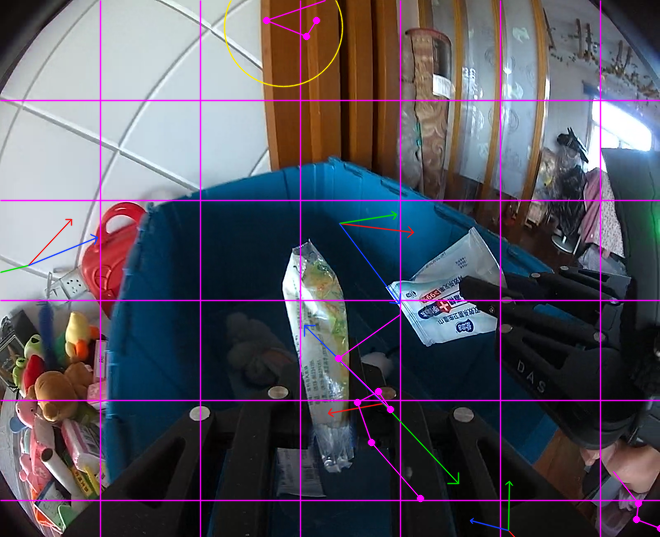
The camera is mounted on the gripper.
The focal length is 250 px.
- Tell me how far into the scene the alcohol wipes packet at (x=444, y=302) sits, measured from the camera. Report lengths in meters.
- about 0.187 meters
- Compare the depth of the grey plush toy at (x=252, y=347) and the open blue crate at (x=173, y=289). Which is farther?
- the grey plush toy
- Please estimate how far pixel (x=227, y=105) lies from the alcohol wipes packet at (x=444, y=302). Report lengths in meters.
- about 0.730 meters
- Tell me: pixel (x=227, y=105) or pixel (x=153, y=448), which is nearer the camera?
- pixel (x=153, y=448)
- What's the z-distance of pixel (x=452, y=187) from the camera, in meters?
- about 1.155 meters
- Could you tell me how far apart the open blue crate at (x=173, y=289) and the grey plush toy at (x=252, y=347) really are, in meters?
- about 0.168 meters
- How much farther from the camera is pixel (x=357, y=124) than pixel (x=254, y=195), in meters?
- about 0.223 meters
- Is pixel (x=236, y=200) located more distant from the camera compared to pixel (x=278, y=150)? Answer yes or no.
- no
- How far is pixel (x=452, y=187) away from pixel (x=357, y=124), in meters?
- about 0.718 meters
